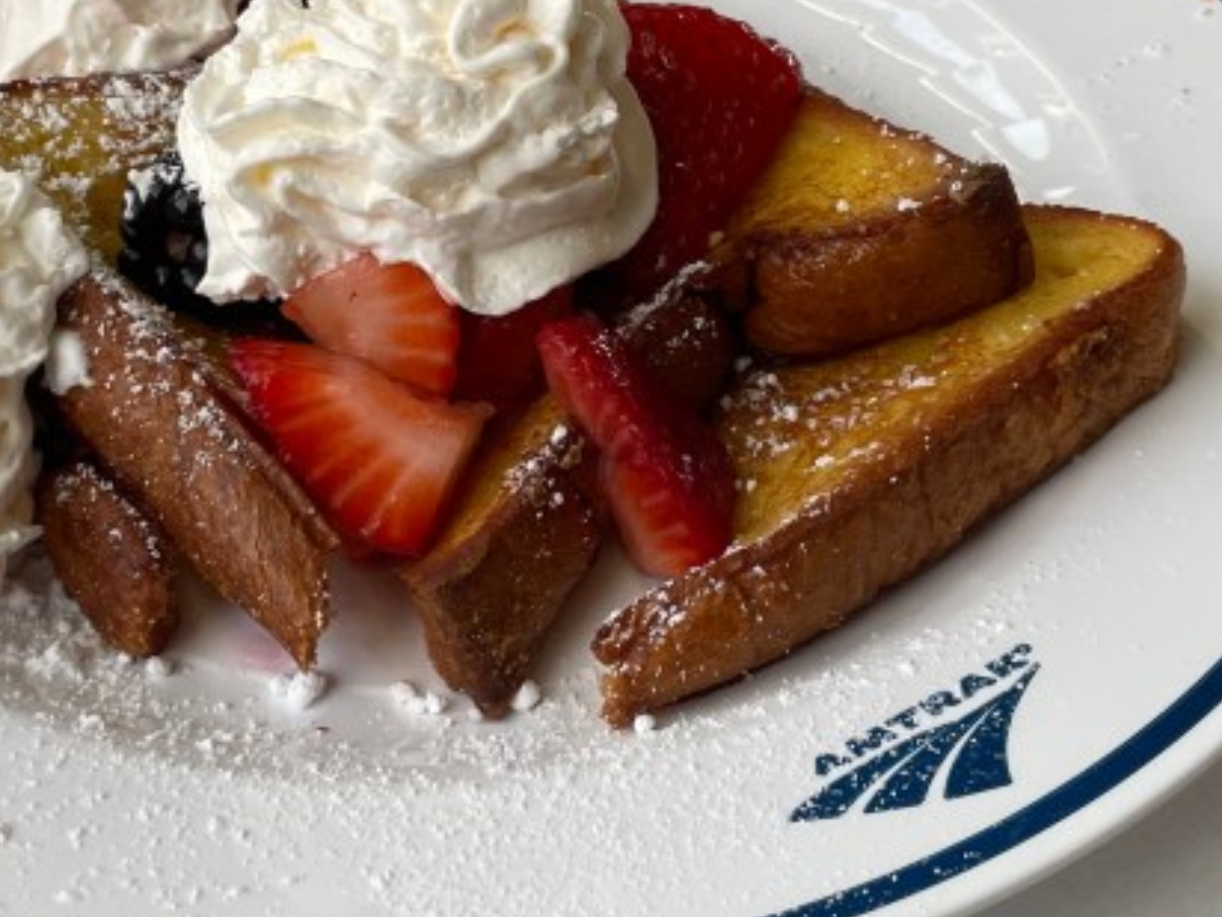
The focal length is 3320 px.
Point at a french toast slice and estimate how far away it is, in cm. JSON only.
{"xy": [903, 455], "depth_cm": 41.4}
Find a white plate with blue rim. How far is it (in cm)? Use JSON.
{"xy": [372, 770], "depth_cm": 40.1}
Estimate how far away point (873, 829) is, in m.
0.379
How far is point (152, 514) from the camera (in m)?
0.429
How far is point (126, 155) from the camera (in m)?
0.461
